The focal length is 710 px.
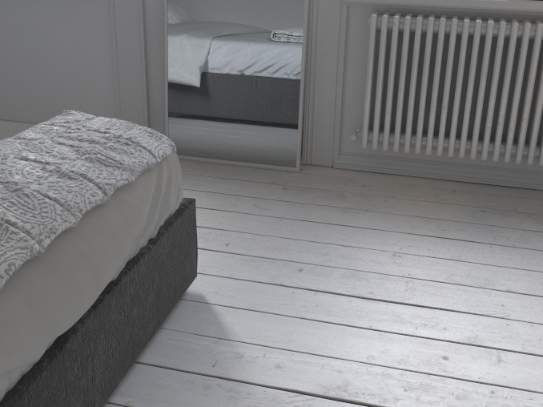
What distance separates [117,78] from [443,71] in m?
1.57

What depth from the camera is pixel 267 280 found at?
2394 mm

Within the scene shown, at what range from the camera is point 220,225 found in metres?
2.77

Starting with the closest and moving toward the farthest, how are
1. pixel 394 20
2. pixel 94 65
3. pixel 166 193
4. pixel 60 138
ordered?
pixel 60 138 < pixel 166 193 < pixel 394 20 < pixel 94 65

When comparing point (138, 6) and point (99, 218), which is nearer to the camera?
point (99, 218)

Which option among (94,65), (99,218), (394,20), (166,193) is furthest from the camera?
(94,65)

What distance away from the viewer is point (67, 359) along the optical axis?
4.98ft

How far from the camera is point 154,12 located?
335 cm

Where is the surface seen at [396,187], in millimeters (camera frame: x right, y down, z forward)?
(555, -74, 3178)

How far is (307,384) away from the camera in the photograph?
189 centimetres

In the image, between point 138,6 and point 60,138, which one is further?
point 138,6

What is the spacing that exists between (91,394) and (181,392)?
270 millimetres

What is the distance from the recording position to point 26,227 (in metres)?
1.41

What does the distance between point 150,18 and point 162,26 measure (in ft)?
0.24

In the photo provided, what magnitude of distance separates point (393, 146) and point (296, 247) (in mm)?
830

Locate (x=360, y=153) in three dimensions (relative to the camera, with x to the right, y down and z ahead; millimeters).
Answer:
(422, -237, 3365)

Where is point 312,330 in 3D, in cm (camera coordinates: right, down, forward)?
(12, 38, 213)

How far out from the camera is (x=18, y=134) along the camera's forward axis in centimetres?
188

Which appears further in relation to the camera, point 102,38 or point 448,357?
point 102,38

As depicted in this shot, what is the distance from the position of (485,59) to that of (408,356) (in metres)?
1.46

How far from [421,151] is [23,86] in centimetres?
206

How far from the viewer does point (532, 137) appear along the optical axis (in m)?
3.01

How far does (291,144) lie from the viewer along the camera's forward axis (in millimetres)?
3303
